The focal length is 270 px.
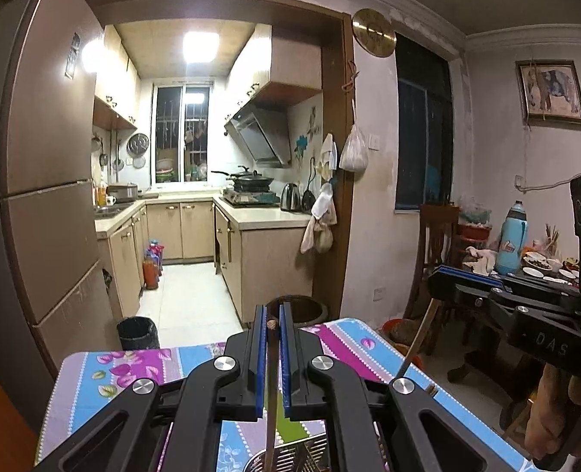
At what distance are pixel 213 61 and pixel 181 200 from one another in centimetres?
163.4

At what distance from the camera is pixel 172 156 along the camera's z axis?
3.077 meters

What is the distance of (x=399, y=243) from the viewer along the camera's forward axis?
1731mm

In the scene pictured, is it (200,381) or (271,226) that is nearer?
(200,381)

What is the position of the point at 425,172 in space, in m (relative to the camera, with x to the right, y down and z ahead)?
(1.042, -0.491, 1.817)

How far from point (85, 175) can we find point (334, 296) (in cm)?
153.6

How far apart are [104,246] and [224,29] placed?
6.328 feet

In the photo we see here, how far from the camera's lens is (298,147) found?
1.998 meters

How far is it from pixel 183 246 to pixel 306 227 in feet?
5.870

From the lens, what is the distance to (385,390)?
0.225 ft

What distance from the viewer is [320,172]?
1567mm

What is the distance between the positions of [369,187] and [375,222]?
0.228 m

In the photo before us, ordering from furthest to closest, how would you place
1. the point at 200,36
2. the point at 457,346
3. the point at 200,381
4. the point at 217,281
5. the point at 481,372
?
the point at 217,281, the point at 200,36, the point at 457,346, the point at 481,372, the point at 200,381

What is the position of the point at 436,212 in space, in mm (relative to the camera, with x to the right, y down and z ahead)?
(1087, -177, 1762)

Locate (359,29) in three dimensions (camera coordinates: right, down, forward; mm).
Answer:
(452, -1264, 1224)

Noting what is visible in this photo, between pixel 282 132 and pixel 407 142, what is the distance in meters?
1.037

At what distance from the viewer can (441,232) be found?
1.808 m

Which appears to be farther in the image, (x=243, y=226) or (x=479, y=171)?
(x=479, y=171)

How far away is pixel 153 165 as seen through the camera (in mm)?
2942

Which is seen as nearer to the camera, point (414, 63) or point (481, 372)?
point (481, 372)

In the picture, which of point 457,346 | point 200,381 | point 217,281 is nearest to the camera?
point 200,381

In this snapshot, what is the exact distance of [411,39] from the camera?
151.0cm

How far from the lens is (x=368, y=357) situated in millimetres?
551
